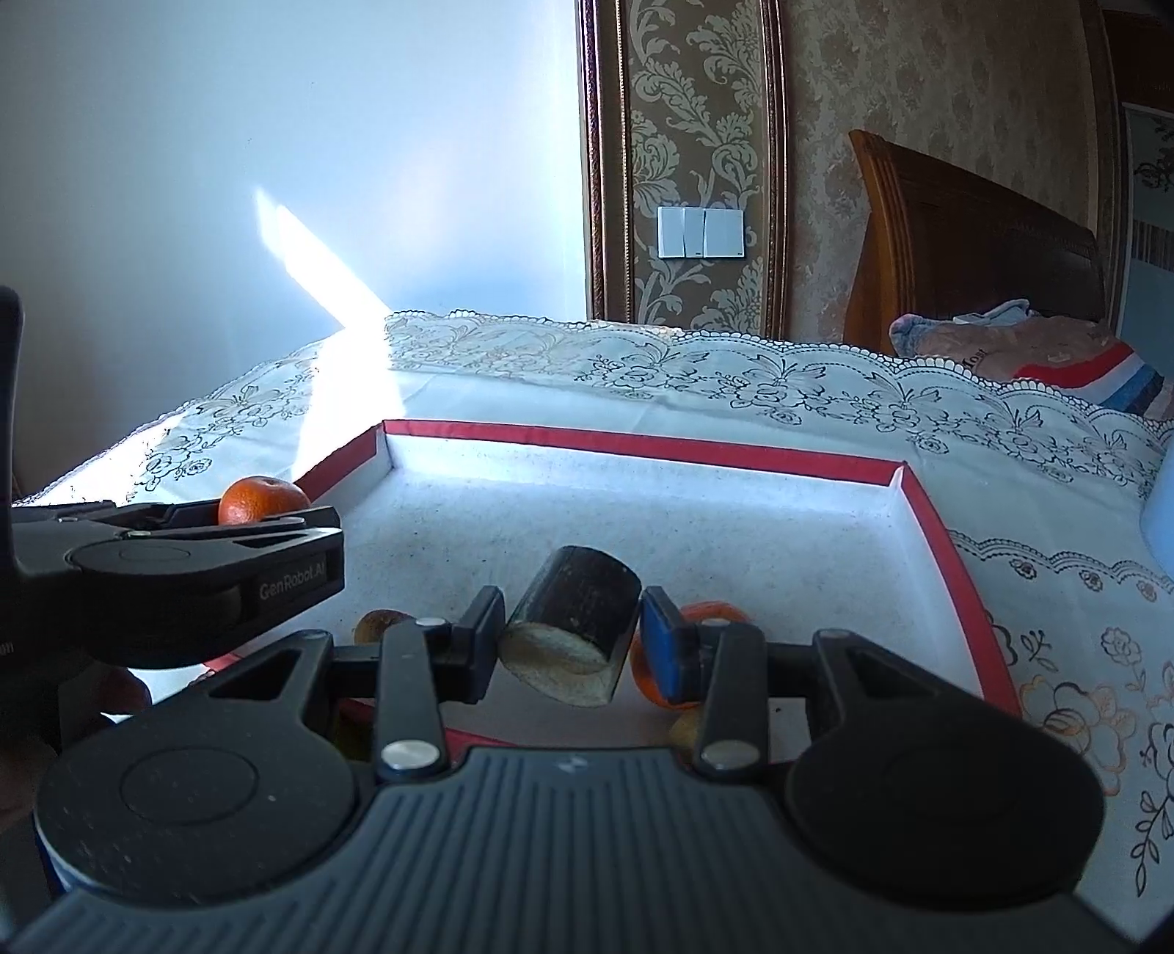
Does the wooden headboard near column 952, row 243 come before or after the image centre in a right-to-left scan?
before

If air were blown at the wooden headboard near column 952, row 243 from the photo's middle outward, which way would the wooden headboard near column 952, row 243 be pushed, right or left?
right

